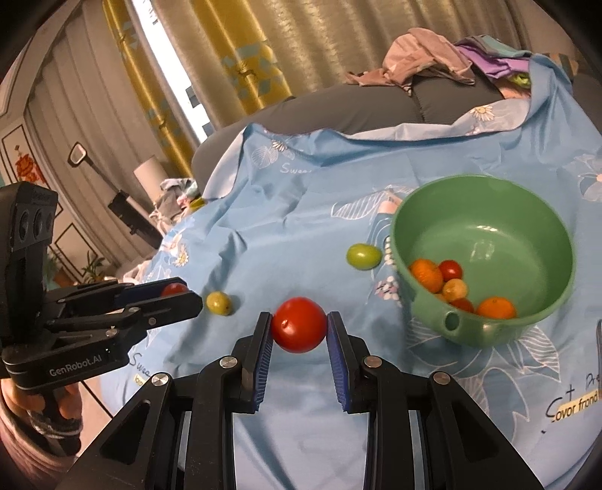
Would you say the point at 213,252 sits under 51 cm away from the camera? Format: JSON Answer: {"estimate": true}
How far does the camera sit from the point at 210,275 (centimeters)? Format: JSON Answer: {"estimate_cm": 35.9}
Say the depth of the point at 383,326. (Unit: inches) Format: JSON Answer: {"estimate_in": 7.7}
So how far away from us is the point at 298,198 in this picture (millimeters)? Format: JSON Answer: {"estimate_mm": 469}
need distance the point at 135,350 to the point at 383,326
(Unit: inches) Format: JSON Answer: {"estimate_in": 16.3}
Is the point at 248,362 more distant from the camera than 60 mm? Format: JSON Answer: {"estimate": true}
